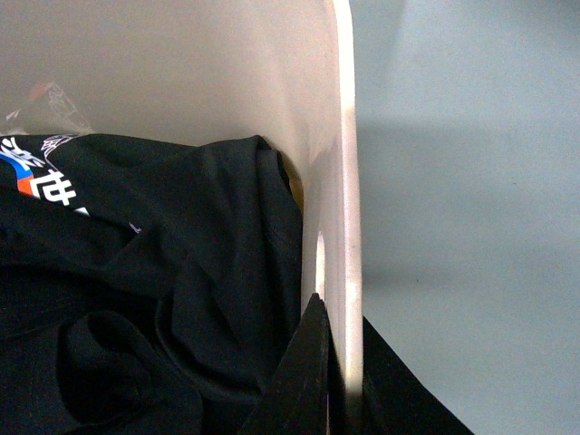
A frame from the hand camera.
Depth of the black clothes near [164, 300] from the viewer, in millimeters?
Answer: Approx. 225 millimetres
Now find how far the black clothes near [164, 300] is from point [515, 279]. I need it in millimeters.
Answer: Approx. 309 millimetres
the camera and point [515, 279] less than 200 millimetres apart?
Answer: Nope
Given point [391, 129] and point [142, 364], return the one farther from the camera.
Answer: Point [391, 129]
Where along the depth axis is point [455, 163], counting from the camera, in millimeters?
Answer: Approx. 361 millimetres
How far does point [101, 157] lie from the point of view of this shot, in millimeters?
Answer: Approx. 234 millimetres
In this picture, how far from the camera is point [536, 311], in millimeters?
Answer: Approx. 327 millimetres
Can you estimate how far point [536, 311] is from point [391, 129], in millimeters?
Answer: Approx. 219 millimetres
